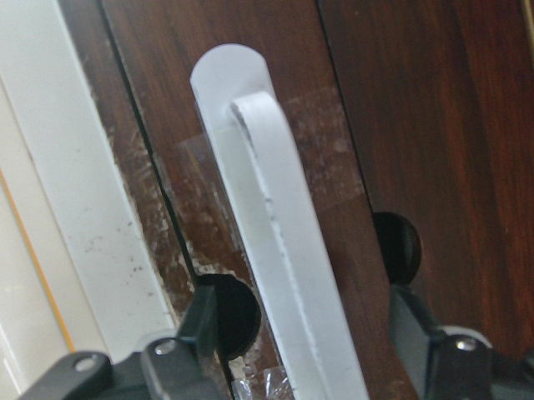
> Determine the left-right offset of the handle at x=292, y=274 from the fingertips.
0.5 cm left
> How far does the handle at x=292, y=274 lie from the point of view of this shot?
12.5 cm
